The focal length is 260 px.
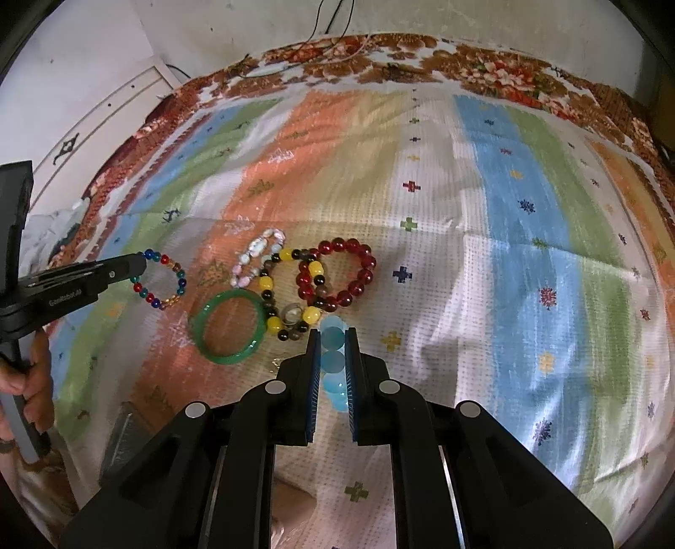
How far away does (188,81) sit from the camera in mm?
733

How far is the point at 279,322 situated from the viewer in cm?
21.2

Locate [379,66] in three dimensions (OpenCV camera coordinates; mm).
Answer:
(114, -560, 516)

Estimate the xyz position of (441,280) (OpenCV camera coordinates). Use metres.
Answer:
(0.088, 0.003, 0.206)

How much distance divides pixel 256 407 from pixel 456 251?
210mm

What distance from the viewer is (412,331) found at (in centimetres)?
19.0

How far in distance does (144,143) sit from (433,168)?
2.737 ft

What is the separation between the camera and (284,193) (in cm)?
30.3

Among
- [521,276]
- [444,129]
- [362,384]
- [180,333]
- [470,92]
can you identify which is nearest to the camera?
[362,384]

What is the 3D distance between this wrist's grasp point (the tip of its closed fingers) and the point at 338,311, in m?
0.084

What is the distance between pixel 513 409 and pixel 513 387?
0.017 metres

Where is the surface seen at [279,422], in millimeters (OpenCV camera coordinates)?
(-17, 42, 65)

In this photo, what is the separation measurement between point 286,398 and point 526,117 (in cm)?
61.4

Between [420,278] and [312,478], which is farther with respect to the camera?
[420,278]

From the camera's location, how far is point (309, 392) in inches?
2.99

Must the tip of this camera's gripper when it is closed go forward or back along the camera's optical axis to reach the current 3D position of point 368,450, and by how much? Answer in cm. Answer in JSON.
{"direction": "forward", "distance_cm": 2.0}

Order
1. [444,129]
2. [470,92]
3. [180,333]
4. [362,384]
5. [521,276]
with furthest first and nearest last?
[470,92], [444,129], [180,333], [521,276], [362,384]

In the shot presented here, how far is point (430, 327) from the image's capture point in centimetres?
18.8

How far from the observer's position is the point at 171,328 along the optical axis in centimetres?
22.5

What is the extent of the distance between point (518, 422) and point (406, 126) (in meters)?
0.404

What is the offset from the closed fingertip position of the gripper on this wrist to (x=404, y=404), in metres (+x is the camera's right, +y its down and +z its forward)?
(0.019, 0.001, -0.062)

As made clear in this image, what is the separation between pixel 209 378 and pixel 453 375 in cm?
20.0

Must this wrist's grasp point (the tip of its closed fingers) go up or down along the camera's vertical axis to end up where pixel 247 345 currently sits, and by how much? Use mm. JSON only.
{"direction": "down", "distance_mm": 21}

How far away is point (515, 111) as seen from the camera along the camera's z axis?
1.191 feet

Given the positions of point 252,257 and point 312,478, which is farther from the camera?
point 252,257

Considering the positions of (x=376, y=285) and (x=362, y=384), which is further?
(x=376, y=285)

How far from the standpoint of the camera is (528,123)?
33.8cm
